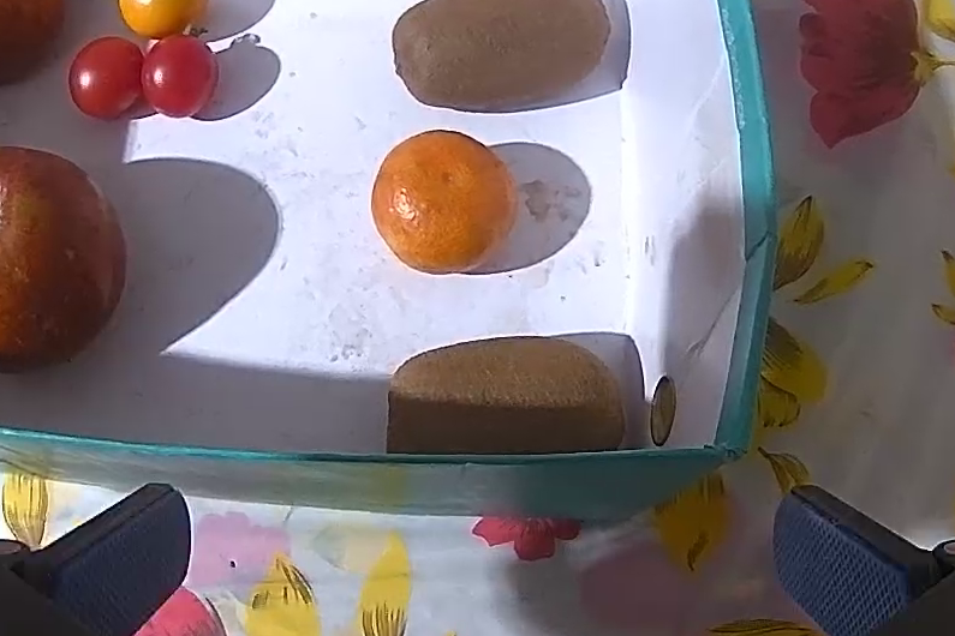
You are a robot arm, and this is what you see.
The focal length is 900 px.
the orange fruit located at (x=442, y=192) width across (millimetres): 44
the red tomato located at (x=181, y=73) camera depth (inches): 12
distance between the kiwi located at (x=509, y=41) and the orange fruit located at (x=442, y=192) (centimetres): 6
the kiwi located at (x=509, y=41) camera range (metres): 0.29
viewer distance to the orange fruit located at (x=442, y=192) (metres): 0.27
